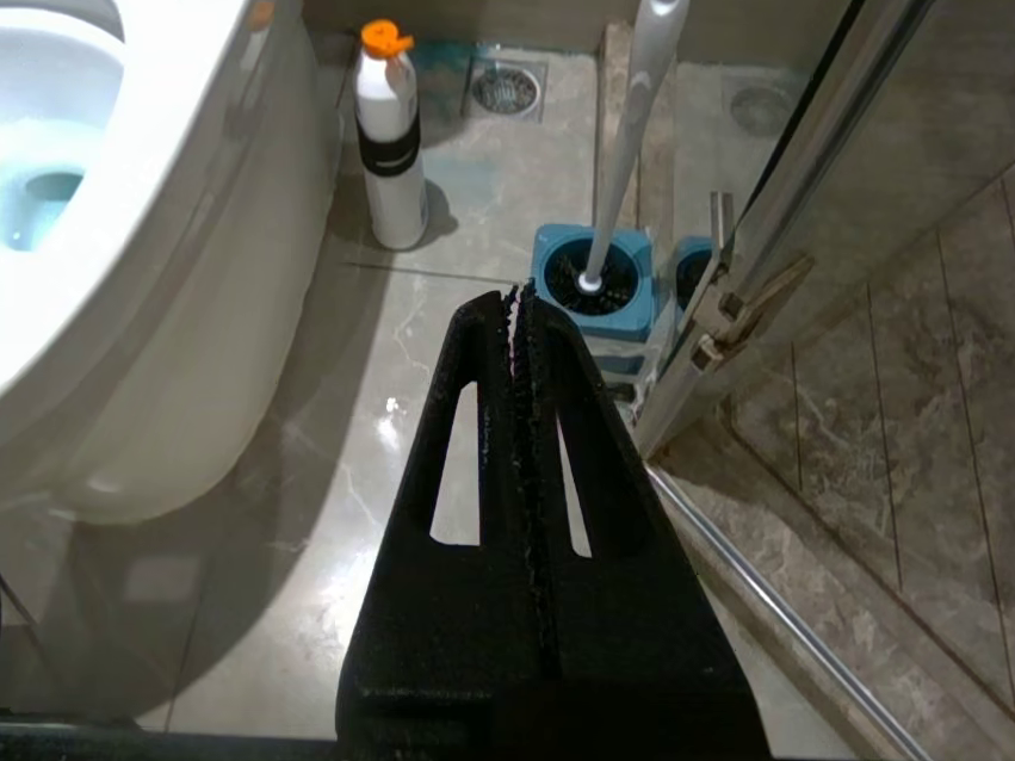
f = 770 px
width across the white bottle:
2 inches
